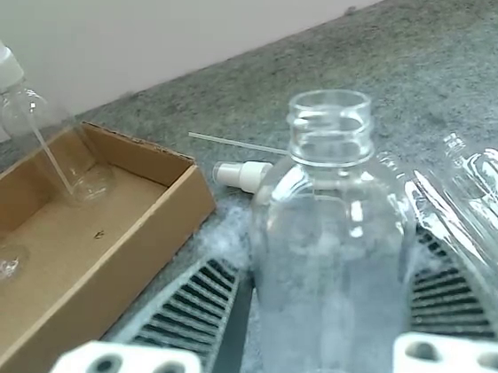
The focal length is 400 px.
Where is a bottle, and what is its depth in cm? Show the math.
Location: (328, 226)
Opposite edges: (251, 242), (403, 237)
Size in the image = √((403 − 251)² + (242 − 237)²) = 152 px
Physical size ≈ 4.3 cm
Distance from the camera = focal length × physical size / size in the image = 400 × 4.3 / 152 = 11.3 cm
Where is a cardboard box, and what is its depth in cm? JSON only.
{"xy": [98, 276], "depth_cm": 21.2}
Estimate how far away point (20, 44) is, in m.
0.374
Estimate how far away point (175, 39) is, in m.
0.415
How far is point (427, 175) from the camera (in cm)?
26.0
